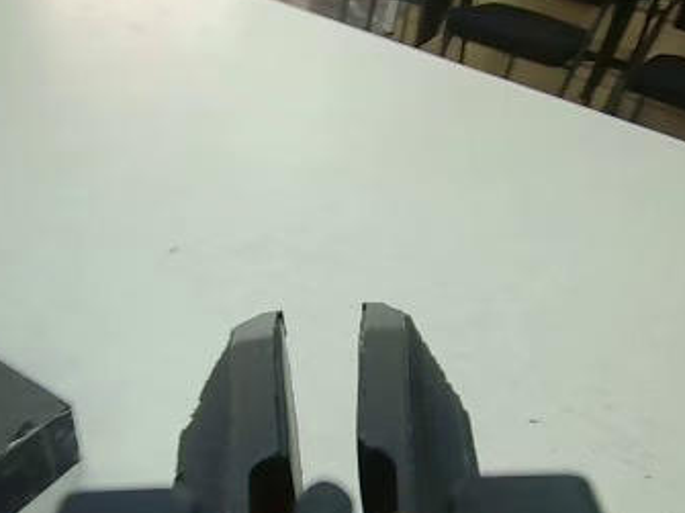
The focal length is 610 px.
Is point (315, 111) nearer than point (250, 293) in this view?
No

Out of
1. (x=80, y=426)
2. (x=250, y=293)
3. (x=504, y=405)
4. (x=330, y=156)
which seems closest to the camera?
(x=80, y=426)

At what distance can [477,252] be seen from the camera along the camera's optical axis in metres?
0.350

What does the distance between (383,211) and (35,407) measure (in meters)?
0.237

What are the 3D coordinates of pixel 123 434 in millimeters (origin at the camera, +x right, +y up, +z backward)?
(-76, -61, -202)

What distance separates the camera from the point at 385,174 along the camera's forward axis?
41.4cm

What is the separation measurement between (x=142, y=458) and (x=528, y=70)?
8.209 feet

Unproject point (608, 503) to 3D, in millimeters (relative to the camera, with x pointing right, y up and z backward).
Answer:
(97, -90, -211)

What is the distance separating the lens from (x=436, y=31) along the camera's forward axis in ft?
7.678

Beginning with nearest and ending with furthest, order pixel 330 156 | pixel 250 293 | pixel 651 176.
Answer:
pixel 250 293, pixel 330 156, pixel 651 176

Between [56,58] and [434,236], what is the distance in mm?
339

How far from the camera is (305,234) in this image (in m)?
0.335

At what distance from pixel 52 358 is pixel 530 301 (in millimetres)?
227

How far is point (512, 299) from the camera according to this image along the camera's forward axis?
31.5 cm

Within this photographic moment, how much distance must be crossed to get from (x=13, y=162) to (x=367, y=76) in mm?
324

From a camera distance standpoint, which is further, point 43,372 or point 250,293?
point 250,293

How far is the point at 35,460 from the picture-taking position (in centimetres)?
17.5

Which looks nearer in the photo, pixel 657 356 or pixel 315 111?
pixel 657 356

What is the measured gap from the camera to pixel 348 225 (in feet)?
1.153

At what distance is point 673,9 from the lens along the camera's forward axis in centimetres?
215.9

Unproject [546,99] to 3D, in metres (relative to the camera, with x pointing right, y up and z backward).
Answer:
(0.193, 0.146, -0.603)

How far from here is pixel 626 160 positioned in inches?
19.91

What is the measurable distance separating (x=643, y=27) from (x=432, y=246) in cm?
219.4
